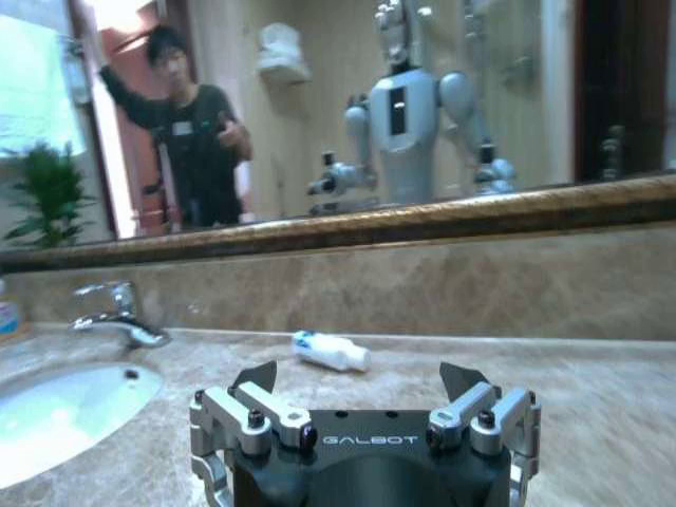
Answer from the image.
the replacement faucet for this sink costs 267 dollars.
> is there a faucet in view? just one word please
yes
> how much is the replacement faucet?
267 dollars
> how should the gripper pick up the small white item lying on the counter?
gently, around its middle, without squeezing hard
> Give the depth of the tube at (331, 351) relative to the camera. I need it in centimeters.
54.9 centimetres
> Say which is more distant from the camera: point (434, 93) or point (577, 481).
point (434, 93)
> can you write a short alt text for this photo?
a robot gripper faces a bathroom counter under a big framed mirror.
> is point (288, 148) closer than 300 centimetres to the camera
yes
